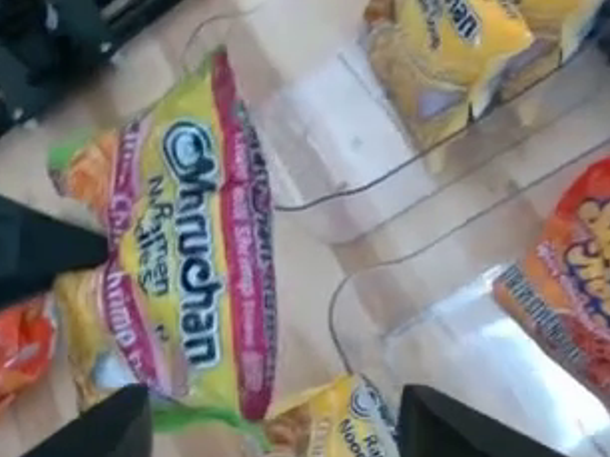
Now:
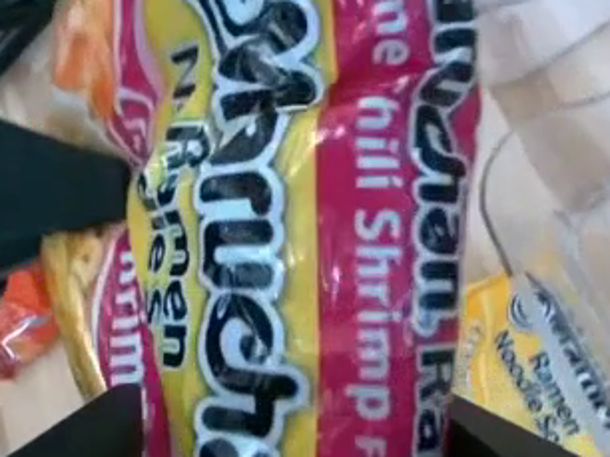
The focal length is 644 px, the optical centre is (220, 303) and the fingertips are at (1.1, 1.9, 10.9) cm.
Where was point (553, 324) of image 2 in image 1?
[380, 413]
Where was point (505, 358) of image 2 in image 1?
[347, 439]
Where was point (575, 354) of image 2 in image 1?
[394, 433]
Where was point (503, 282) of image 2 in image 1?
[345, 382]
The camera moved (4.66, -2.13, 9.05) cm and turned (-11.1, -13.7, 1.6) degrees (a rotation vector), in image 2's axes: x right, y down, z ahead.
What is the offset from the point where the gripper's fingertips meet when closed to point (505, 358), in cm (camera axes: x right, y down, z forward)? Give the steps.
In image 1: (347, 439)
Lens distortion: small
Corrected for the turn = (347, 439) rotated by (11.1, 13.7, -1.6) degrees = (516, 311)
Shift in y = 311 - 358 = -47 px
Pixels from centre = 311 - 303 = 8 px
Depth = (focal length * move down - pixels from centre * move ahead) / shift = (644 * (-2.13) - 8 * 9.05) / (-47) = (-1371.72 - 72.4) / (-47) = -1444.12 / (-47) = 30.7 cm
Right of the camera = (x - centre x) * depth / focal length = (505 - 220) * 30.7 / 644 = 13.6 cm
Down from the camera = (y - centre y) * depth / focal length = (358 - 303) * 30.7 / 644 = 2.6 cm
From the fingertips = (right, down, depth) - fingertips = (13.6, 2.6, 30.7) - (1.1, 1.9, 10.9) = (12.5, 0.7, 19.8) cm
Would the fingertips close on that exact spot? no
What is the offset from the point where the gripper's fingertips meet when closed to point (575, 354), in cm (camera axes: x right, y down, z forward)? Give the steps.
In image 1: (394, 433)
Lens distortion: small
Corrected for the turn = (394, 433) rotated by (11.1, 13.7, -1.6) degrees = (571, 305)
Shift in y = 305 - 354 = -49 px
Pixels from centre = 305 - 303 = 2 px
Depth = (focal length * move down - pixels from centre * move ahead) / shift = (644 * (-2.13) - 2 * 9.05) / (-49) = (-1371.72 - 18.1) / (-49) = -1389.82 / (-49) = 28.4 cm
Right of the camera: about 15.8 cm
Down from the camera: about 2.2 cm
From the fingertips = (right, down, depth) - fingertips = (15.8, 2.2, 28.4) - (1.1, 1.9, 10.9) = (14.7, 0.3, 17.5) cm
Would the fingertips close on that exact spot? no
